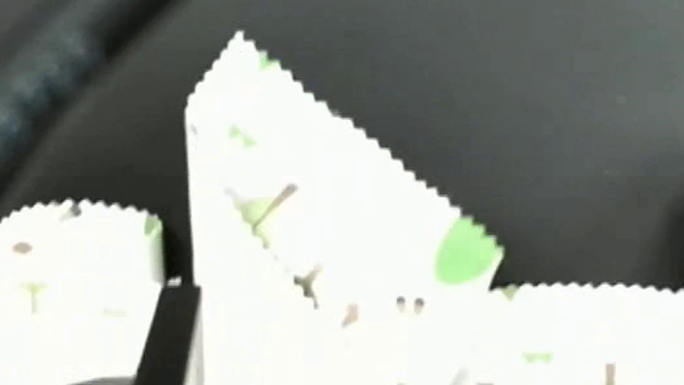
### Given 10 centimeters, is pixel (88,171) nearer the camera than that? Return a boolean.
False

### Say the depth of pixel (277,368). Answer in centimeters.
17.7

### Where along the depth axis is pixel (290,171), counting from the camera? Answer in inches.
7.6

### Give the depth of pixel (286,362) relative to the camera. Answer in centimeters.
17.7

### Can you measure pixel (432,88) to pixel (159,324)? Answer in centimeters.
9.1

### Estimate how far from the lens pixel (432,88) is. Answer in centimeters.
20.5

